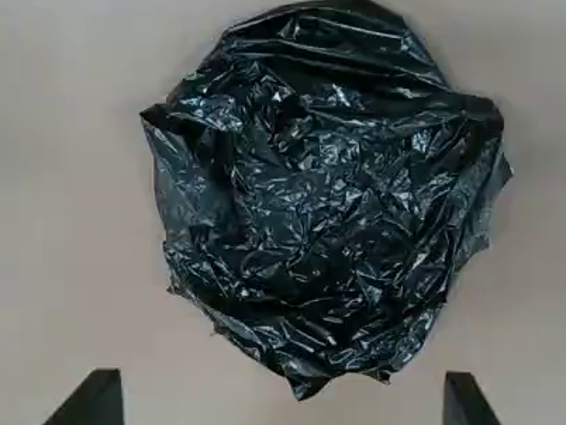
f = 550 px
Depth comparison of point (52, 33) and point (256, 286): the farther is point (256, 286).
Point (93, 211) lies at roughly 0.585m from the camera.
Seen from the camera, point (231, 390) lies at a depth of 0.666m.
From the viewpoint of this photo, point (558, 152) is 0.520m away.
Seen from the camera, point (366, 216) lies at a depth of 0.548m.
In camera coordinates, point (6, 353) has a depth of 0.669m.
